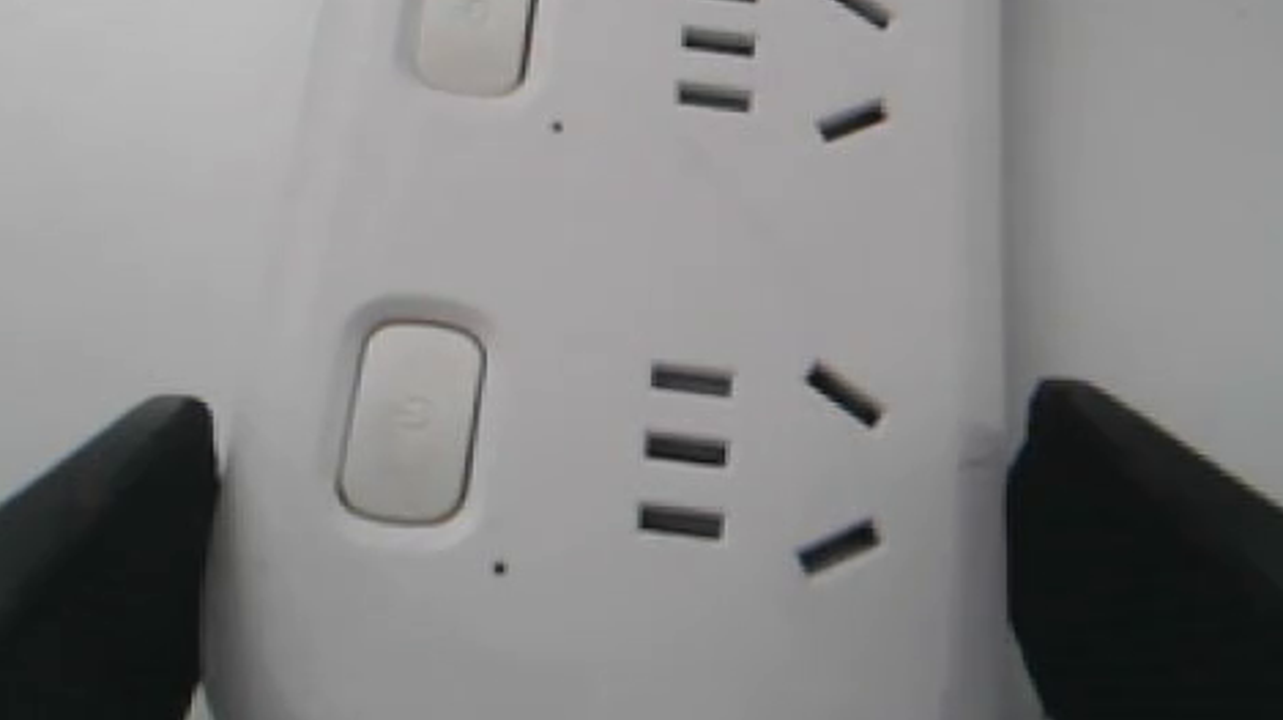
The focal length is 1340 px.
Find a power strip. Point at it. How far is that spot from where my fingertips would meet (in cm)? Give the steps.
Where the fingertips would meet: pixel (621, 541), depth ≈ 12.0 cm
Power strip: pixel (611, 532), depth ≈ 10.8 cm
Ahead = object depth - fingertip depth = 10.8 - 12.0 = -1.2 cm
Right of the fingertips ≈ -0.1 cm
Down from the fingertips ≈ -0.4 cm
Straight-line distance = sqrt(ahead^2 + right^2 + down^2) = sqrt((-1.2)^2 + (-0.1)^2 + (-0.4)^2) = 1.3 cm
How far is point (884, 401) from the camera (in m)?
0.115
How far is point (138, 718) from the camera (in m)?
0.068
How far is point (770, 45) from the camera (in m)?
0.126
